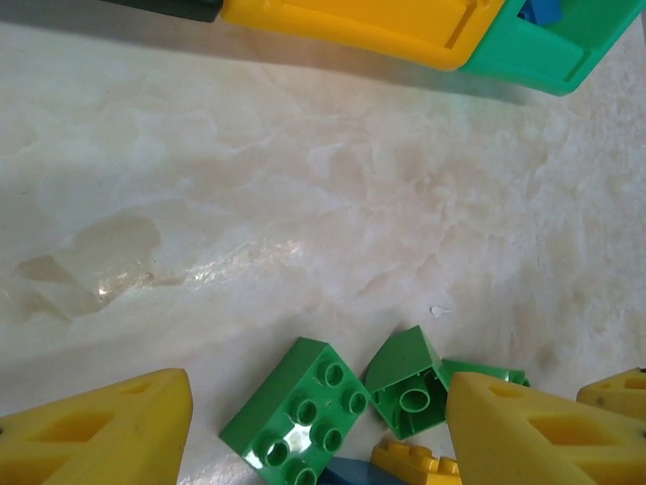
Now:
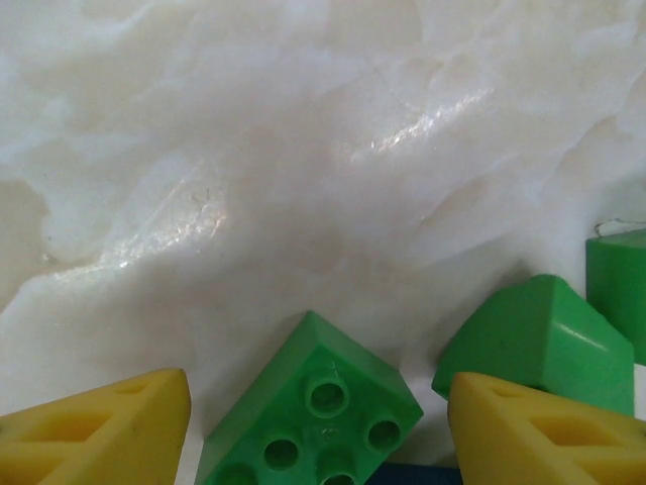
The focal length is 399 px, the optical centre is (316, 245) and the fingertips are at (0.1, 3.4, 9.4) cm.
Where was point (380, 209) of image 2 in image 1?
[341, 280]
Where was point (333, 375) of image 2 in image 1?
[338, 361]
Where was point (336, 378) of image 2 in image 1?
[340, 363]
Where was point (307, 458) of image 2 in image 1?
[316, 421]
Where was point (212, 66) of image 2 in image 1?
[274, 184]
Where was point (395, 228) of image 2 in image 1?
[347, 292]
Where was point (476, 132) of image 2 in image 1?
[385, 248]
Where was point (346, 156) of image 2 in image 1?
[329, 247]
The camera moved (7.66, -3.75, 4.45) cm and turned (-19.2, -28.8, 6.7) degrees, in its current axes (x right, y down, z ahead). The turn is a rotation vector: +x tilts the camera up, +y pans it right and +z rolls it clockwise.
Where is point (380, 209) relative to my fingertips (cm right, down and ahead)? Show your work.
In image 1: (341, 280)
Lens distortion: small
Corrected for the turn = (341, 280) rotated by (19.2, 28.8, -6.7) degrees = (572, 117)
Parallax in x = 572 - 380 = 192 px
Pixels from centre = 572 - 316 = 256 px
Depth = (focal length * move right - pixels from centre * move ahead) / parallax = (399 * 7.66 - 256 * 4.45) / 192 = (3056.34 - 1139.2) / 192 = 1917.14 / 192 = 10.0 cm
Right of the camera = (x - centre x) * depth / focal length = (380 - 316) * 10.0 / 399 = 1.6 cm
Down from the camera = (y - centre y) * depth / focal length = (209 - 245) * 10.0 / 399 = -0.9 cm
Offset = (right, down, depth) - fingertips = (1.6, -0.9, 10.0) - (0.1, 3.4, 9.4) = (1.5, -4.3, 0.6) cm
Is that point where the fingertips would close? no
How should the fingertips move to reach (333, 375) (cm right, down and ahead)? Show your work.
In image 1: (338, 361)
Lens distortion: small
Corrected for the turn = (338, 361) rotated by (19.2, 28.8, -6.7) degrees = (568, 213)
Parallax in x = 568 - 333 = 235 px
Pixels from centre = 568 - 316 = 252 px
Depth = (focal length * move right - pixels from centre * move ahead) / parallax = (399 * 7.66 - 252 * 4.45) / 235 = (3056.34 - 1121.4) / 235 = 1934.94 / 235 = 8.2 cm
Right of the camera = (x - centre x) * depth / focal length = (333 - 316) * 8.2 / 399 = 0.3 cm
Down from the camera = (y - centre y) * depth / focal length = (375 - 245) * 8.2 / 399 = 2.7 cm
Offset = (right, down, depth) - fingertips = (0.3, 2.7, 8.2) - (0.1, 3.4, 9.4) = (0.2, -0.7, -1.2) cm
Is that point where the fingertips would close? maybe
